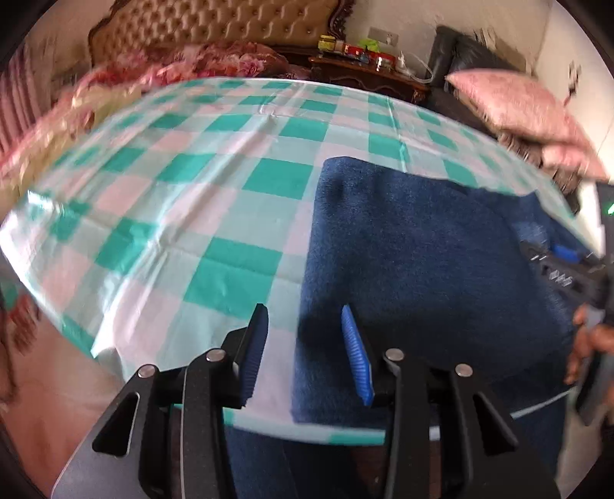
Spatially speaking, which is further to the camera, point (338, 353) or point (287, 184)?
point (287, 184)

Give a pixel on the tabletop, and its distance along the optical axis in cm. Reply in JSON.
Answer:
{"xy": [173, 199], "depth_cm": 20.1}

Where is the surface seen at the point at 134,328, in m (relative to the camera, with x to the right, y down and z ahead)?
(-0.121, 0.053, 0.128)

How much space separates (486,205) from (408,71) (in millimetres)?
1207

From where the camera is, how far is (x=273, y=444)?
103 mm

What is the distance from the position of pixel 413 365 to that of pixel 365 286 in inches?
3.29

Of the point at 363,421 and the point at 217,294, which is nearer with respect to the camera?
the point at 363,421

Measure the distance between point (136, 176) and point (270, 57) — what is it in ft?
3.408

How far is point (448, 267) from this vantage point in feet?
0.535

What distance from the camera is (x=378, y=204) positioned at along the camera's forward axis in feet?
0.614

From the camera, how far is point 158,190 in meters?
0.209

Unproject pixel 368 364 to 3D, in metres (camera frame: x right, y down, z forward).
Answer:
(0.021, 0.038, 0.073)

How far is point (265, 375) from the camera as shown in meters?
0.125

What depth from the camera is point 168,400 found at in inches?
2.39

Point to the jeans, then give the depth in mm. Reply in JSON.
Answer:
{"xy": [422, 261], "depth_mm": 165}

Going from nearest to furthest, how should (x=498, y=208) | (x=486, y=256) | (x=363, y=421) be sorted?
(x=363, y=421) < (x=486, y=256) < (x=498, y=208)

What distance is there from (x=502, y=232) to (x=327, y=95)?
40.4cm

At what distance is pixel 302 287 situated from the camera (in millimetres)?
152

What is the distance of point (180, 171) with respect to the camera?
0.229 metres
